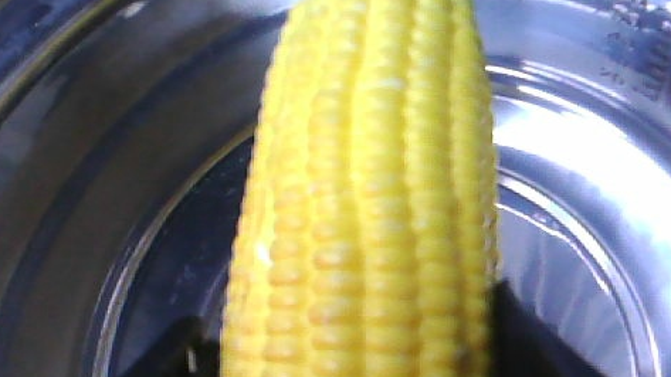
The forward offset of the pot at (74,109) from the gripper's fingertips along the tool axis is 0.078 meters.
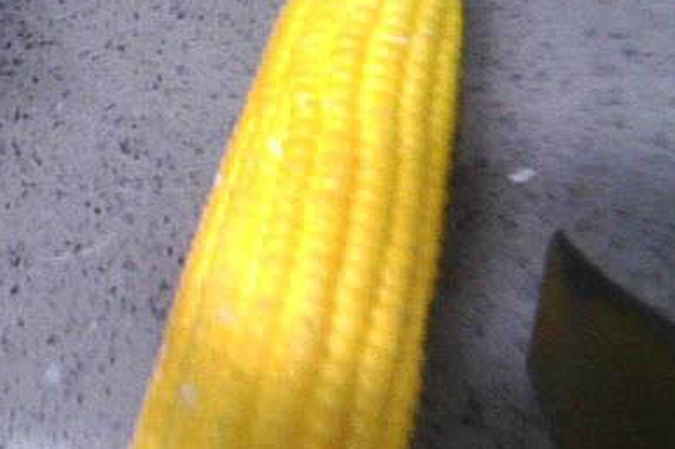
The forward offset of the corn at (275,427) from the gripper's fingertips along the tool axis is 0.024 meters.
